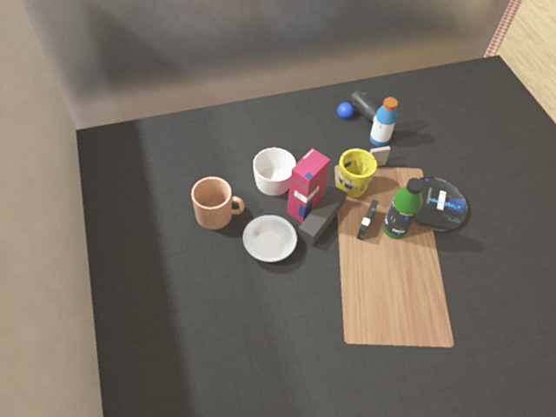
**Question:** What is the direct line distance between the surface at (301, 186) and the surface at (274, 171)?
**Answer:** 7.2 inches.

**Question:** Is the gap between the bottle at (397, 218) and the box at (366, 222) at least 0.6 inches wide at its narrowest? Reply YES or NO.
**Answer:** YES.

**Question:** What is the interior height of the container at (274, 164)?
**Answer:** 2.4 inches.

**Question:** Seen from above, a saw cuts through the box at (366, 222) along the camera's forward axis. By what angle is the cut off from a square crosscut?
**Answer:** 64°.

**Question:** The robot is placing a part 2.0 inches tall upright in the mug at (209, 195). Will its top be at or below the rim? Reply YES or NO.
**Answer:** YES.

